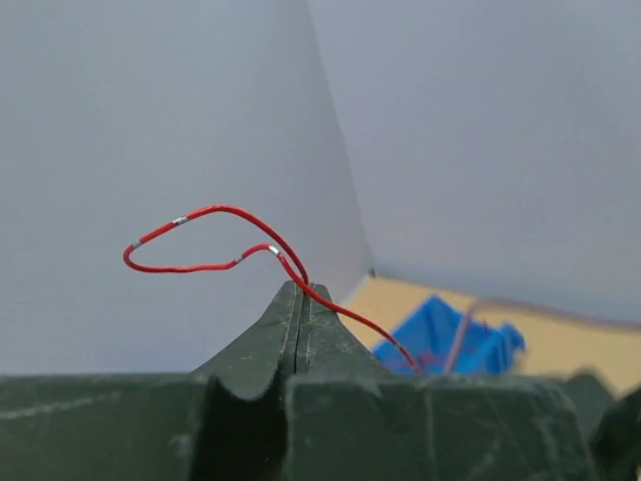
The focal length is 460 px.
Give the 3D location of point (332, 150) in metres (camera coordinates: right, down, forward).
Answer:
(0.026, -0.187, 0.956)

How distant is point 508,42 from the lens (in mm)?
684

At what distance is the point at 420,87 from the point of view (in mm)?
807

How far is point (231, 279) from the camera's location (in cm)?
79.2

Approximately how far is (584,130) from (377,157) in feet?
1.256

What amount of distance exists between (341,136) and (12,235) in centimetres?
63.5

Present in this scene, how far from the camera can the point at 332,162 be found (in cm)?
96.2

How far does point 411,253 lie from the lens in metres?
1.030

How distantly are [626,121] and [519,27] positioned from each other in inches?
8.02

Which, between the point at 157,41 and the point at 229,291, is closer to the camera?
the point at 157,41

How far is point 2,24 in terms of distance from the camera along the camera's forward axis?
0.477 m

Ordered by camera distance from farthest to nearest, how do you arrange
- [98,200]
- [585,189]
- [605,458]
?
[585,189] → [98,200] → [605,458]

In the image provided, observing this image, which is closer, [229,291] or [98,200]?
[98,200]

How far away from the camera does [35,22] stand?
500 millimetres

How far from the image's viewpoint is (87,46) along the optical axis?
551mm

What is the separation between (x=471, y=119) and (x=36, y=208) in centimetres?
66.3

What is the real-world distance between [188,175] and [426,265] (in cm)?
56.2

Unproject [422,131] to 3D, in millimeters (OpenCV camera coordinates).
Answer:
(189, -202, 853)

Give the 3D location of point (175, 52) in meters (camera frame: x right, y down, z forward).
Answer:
(-0.206, -0.268, 0.650)

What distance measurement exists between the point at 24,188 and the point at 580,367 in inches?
33.04

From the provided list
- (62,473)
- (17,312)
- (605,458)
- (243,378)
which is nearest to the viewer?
(62,473)

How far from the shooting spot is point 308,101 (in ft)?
2.884

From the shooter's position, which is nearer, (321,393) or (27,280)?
(321,393)
